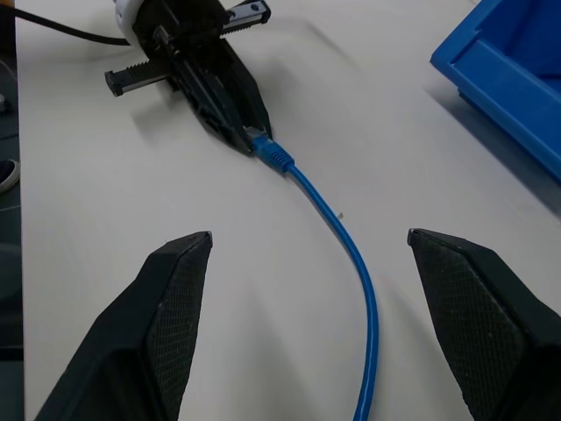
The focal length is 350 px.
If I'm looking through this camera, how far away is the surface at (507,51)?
around 0.221 m
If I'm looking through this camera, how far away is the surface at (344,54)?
around 0.271 m
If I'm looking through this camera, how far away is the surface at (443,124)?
around 0.230 m
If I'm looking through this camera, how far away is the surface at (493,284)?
around 0.067 m
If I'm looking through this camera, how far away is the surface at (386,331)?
around 0.157 m
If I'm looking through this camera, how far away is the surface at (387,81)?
around 0.254 m
